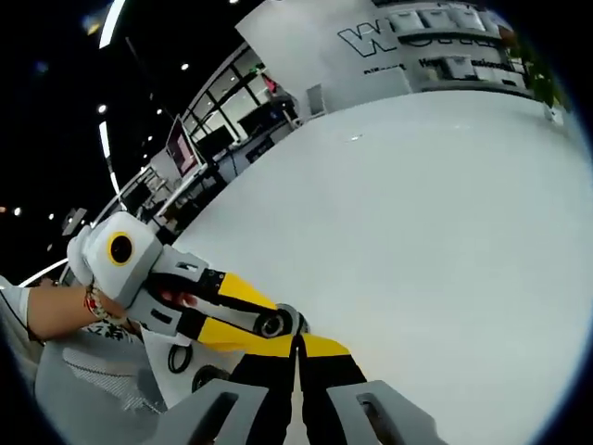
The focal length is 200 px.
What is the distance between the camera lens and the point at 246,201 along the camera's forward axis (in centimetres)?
42.2

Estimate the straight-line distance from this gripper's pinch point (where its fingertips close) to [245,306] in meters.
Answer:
0.050

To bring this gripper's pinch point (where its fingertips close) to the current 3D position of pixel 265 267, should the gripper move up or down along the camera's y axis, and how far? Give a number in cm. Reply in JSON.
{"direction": "up", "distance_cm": 3.0}

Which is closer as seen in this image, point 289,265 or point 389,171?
point 289,265

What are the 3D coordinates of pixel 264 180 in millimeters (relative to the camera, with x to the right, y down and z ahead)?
(-85, -148, 473)

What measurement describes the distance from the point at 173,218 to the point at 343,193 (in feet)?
12.715

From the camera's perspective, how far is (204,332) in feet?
0.378

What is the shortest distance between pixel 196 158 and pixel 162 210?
0.225 m

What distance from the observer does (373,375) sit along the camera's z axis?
92mm

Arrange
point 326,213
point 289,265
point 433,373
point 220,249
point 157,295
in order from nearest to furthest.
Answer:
1. point 433,373
2. point 157,295
3. point 289,265
4. point 326,213
5. point 220,249

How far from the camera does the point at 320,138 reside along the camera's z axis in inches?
21.41

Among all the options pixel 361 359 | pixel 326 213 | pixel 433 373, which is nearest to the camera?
pixel 433 373

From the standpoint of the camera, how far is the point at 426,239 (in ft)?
0.461

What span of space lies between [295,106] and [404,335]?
2620mm

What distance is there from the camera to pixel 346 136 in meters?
0.439

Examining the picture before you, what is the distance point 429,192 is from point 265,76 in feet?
8.677

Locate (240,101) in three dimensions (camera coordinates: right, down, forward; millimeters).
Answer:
(-1159, -2755, 3092)

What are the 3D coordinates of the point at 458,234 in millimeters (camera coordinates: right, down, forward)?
(135, -4, 125)

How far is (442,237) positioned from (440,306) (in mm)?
63

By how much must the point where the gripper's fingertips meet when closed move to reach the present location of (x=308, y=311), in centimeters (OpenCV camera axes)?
(0.4, -0.3, 2.6)

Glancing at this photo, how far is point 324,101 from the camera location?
5.615 ft

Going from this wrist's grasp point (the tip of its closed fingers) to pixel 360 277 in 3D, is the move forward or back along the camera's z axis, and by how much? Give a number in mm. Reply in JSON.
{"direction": "forward", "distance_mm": 25}

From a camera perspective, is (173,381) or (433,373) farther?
(173,381)

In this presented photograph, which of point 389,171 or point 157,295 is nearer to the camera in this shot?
point 157,295

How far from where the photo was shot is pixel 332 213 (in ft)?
0.757

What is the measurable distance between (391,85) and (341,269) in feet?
3.388

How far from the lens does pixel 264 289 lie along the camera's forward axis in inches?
7.62
